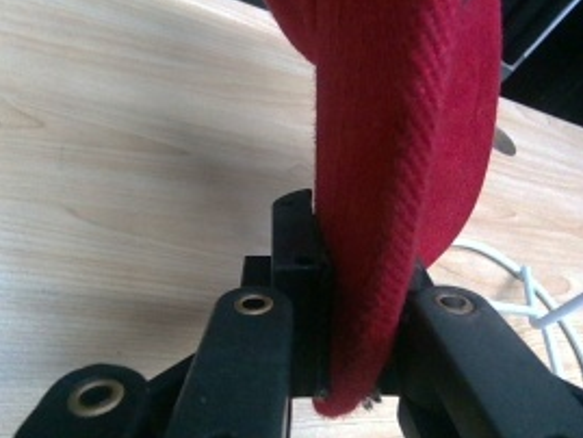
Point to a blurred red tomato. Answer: Can't see any blurred red tomato
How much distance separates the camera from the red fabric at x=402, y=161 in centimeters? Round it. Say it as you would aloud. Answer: Seven centimetres
